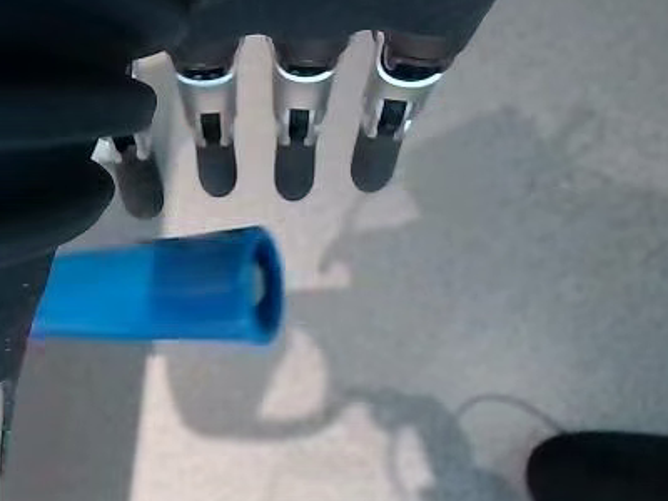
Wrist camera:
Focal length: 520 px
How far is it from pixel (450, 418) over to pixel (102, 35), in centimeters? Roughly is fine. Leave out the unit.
36
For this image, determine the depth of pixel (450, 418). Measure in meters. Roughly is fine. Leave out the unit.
0.37
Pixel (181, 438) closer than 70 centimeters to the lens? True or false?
true
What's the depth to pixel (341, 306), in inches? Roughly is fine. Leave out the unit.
16
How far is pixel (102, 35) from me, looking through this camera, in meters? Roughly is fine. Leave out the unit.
0.06
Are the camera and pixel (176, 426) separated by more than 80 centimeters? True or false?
false
